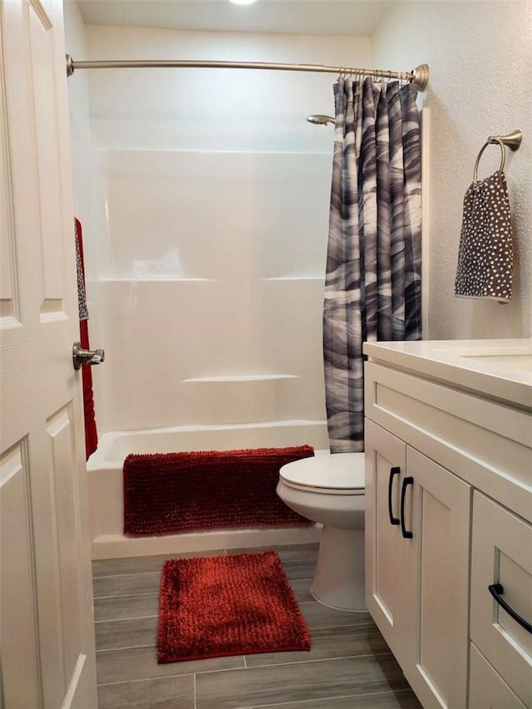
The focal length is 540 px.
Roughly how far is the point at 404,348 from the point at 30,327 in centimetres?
85

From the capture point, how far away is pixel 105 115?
9.26 feet

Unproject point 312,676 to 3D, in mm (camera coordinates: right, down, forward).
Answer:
(131, 895, 1500)

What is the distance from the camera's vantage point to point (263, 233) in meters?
3.00

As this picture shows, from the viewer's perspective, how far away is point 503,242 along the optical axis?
1501 mm

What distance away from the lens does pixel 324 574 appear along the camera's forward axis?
1.86 metres

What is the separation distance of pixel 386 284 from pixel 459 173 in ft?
1.58

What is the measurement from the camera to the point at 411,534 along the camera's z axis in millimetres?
1197

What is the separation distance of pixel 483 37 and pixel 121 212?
1885 millimetres

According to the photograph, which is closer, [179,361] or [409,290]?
[409,290]

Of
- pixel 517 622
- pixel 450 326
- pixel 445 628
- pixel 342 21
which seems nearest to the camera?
pixel 517 622

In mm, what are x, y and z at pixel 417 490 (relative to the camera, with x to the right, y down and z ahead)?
(330, 297, 1174)

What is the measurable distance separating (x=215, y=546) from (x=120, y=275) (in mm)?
1506

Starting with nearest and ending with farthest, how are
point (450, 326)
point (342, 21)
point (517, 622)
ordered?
point (517, 622) < point (450, 326) < point (342, 21)

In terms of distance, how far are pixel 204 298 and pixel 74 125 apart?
1038 millimetres

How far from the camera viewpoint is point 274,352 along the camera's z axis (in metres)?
3.03

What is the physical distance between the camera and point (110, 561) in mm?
2193

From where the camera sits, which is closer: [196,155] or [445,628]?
[445,628]

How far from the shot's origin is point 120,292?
2857 millimetres

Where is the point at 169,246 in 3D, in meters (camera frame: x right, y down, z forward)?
(-0.52, -0.59, 2.93)

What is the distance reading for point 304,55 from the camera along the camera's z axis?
2.89m

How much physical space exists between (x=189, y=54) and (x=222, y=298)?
1280 millimetres

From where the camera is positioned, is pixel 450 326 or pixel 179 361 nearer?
pixel 450 326
